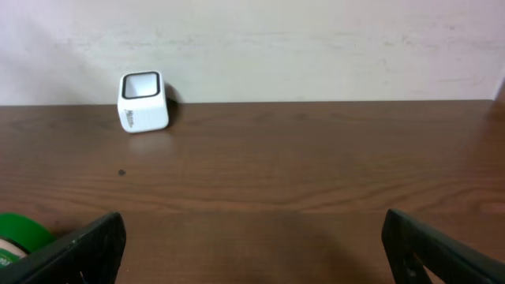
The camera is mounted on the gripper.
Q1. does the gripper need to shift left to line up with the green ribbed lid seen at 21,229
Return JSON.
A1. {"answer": true}

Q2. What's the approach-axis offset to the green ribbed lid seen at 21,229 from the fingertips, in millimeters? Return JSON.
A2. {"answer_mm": 103}

